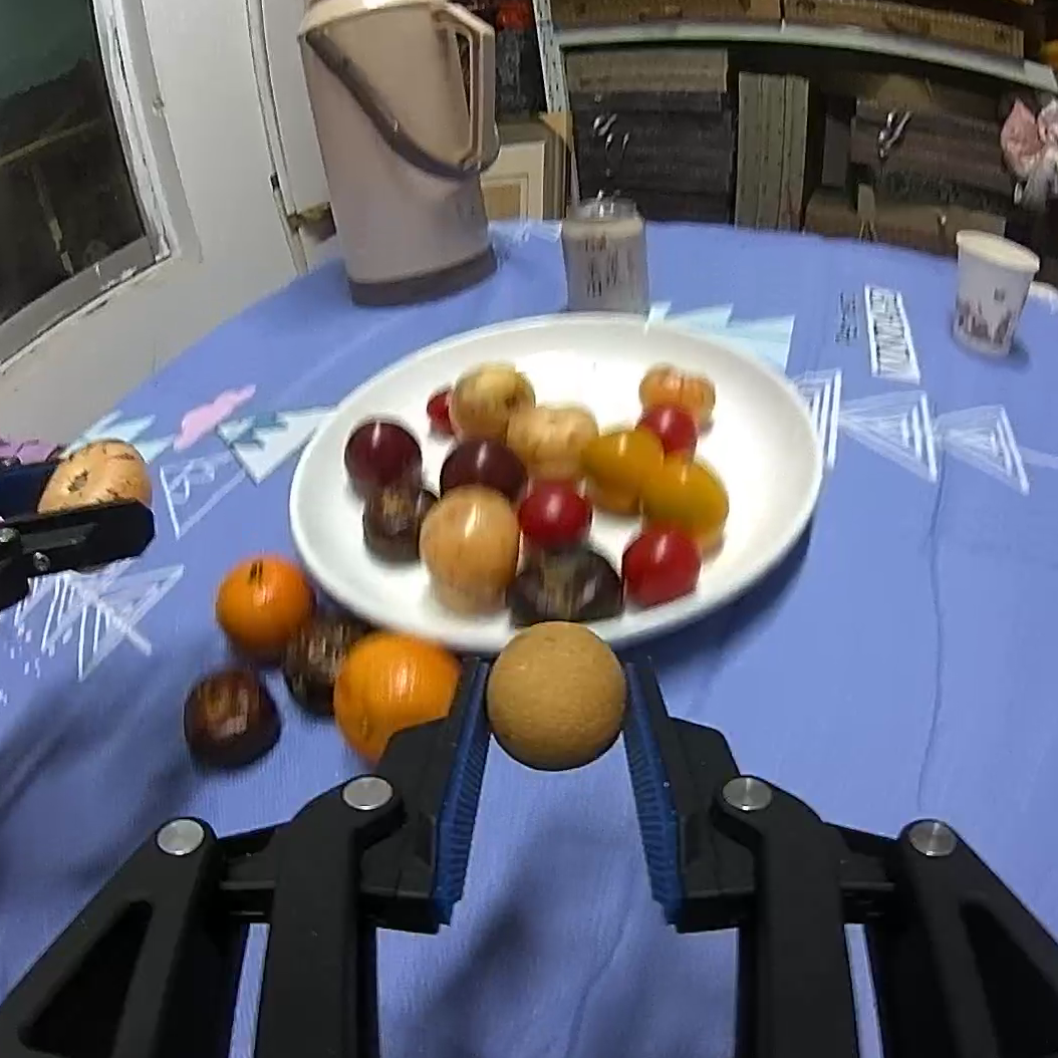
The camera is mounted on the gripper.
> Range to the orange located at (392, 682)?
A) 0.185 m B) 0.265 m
A) 0.185 m
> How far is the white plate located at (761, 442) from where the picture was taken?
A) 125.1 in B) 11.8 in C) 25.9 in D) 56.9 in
B) 11.8 in
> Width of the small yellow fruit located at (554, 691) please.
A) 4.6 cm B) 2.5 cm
B) 2.5 cm
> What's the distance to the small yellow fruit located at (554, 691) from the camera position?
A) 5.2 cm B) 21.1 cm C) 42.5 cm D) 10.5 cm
D) 10.5 cm
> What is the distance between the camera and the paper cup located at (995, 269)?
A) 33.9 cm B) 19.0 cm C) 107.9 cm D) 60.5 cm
A) 33.9 cm
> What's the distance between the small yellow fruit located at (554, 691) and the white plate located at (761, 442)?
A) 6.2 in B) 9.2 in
B) 9.2 in
